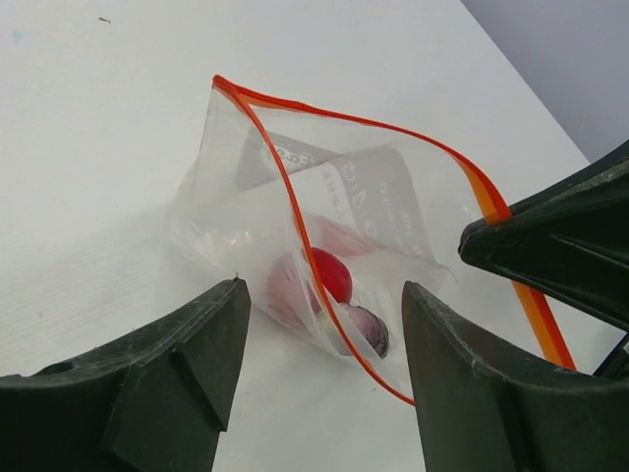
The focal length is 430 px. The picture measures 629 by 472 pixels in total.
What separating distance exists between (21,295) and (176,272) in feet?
0.384

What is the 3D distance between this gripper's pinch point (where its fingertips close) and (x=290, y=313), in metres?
0.242

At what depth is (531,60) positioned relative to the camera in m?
0.701

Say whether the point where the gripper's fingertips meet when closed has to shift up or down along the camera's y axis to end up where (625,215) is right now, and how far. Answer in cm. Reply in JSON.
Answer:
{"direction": "up", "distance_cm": 2.6}

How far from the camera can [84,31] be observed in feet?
1.526

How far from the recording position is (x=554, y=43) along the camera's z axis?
0.663 metres

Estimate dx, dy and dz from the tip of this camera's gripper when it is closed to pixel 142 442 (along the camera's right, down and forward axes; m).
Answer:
(-0.032, 0.017, -0.076)

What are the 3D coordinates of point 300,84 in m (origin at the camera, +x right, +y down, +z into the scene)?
(-0.017, -0.189, 0.533)

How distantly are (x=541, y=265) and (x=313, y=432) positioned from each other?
0.270 metres

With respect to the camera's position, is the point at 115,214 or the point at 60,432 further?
the point at 115,214

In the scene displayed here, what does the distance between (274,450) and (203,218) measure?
21.9 cm

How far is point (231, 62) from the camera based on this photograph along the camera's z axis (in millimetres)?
513

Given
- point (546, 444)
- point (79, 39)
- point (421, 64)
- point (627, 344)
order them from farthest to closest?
point (421, 64), point (627, 344), point (79, 39), point (546, 444)

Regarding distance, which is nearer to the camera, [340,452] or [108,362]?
[108,362]

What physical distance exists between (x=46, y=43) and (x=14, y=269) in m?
0.243

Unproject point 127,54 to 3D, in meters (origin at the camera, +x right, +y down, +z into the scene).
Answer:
(-0.202, -0.196, 0.471)

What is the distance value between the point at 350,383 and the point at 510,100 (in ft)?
1.713

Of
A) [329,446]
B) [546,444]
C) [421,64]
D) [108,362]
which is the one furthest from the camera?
[421,64]

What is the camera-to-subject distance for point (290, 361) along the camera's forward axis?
388mm

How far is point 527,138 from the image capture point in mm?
635

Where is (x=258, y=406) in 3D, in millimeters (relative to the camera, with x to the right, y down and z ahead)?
(-47, 146, 364)

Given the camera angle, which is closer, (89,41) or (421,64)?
(89,41)

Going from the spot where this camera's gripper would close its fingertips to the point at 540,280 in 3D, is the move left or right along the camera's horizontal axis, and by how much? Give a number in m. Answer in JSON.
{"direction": "right", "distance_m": 0.093}

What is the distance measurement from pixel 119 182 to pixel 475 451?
410 mm

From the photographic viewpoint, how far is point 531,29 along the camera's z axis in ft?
2.242

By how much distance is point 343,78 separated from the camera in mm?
562

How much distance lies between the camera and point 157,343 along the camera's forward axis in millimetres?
89
